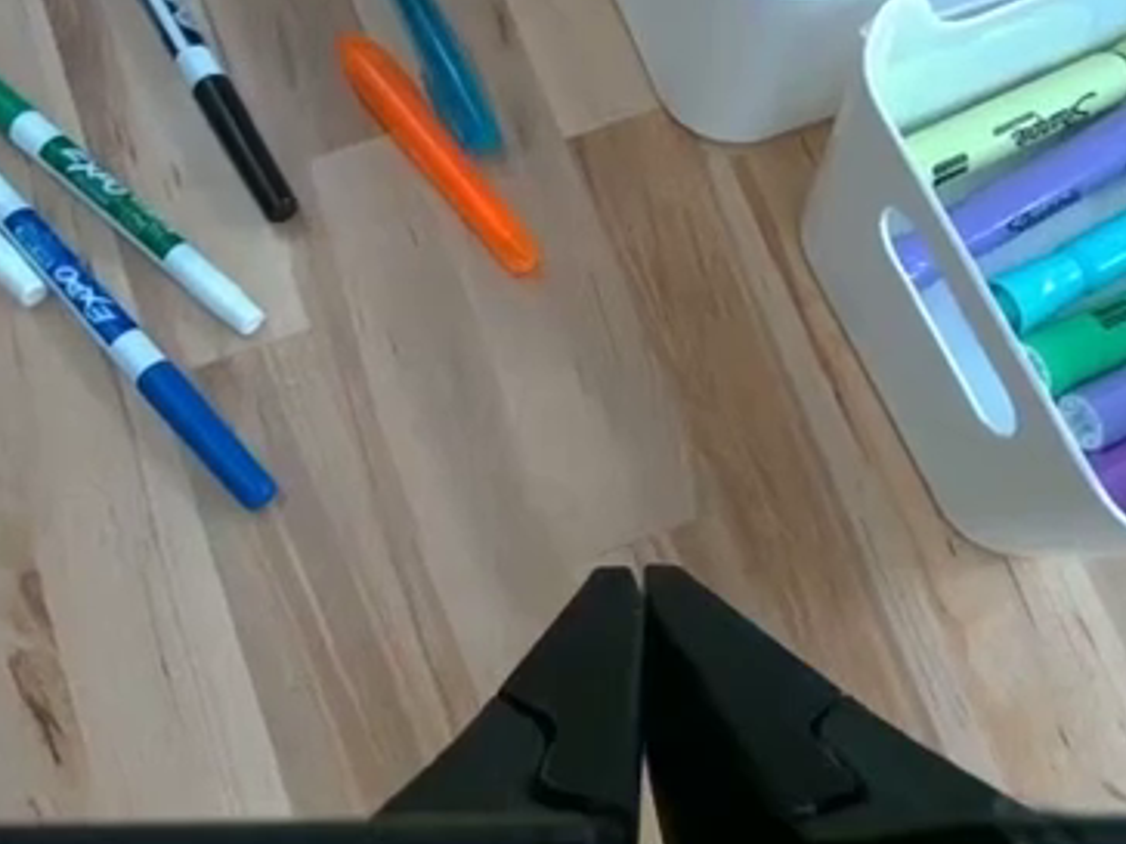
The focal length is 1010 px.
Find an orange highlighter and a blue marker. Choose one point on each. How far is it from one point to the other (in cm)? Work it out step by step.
Orange highlighter: at (385, 88), depth ≈ 28.9 cm
Blue marker: at (137, 357), depth ≈ 26.5 cm
Gap in the image plane ≈ 10.1 cm
Depth gap = 28.9 - 26.5 = 2.4 cm
Distance = √(gap in the image plane² + depth gap²) = √(10.1² + 2.4²) = 10.4 cm
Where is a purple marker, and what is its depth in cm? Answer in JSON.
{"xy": [1084, 165], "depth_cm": 28.0}
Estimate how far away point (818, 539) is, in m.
0.274
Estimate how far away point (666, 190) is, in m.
0.295
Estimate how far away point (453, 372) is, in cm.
28.0
